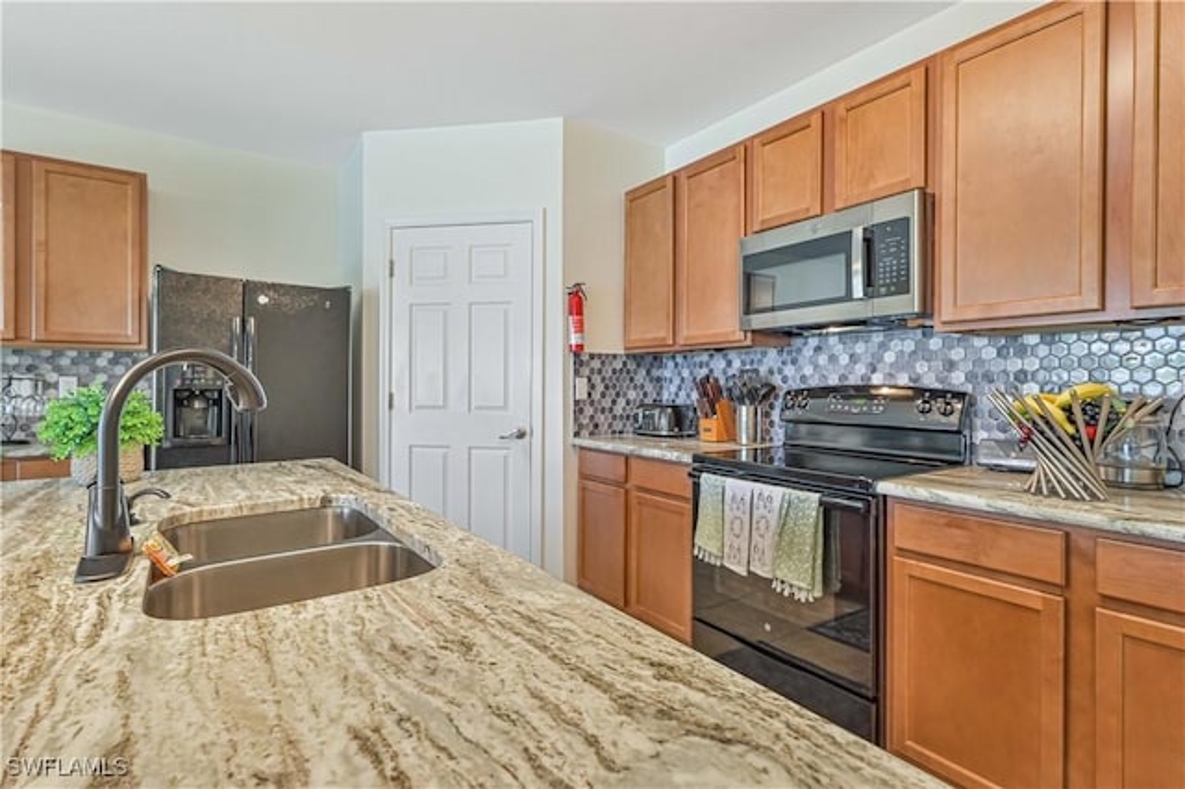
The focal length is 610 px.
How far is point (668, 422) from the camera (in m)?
3.199
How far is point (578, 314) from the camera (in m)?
3.148
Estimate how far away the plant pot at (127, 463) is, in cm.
171.2
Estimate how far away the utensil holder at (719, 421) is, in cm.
293.6
